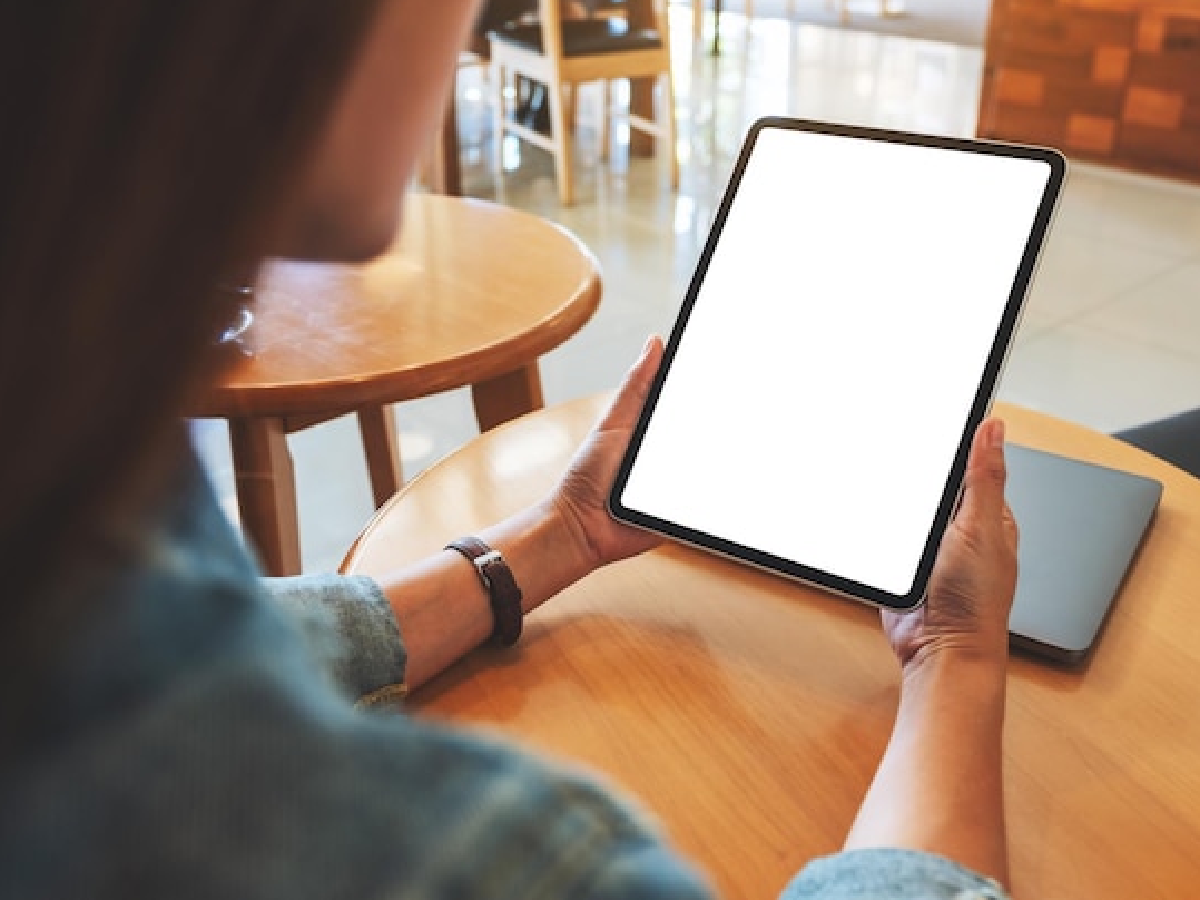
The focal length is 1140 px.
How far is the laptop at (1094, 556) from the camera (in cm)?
76.6
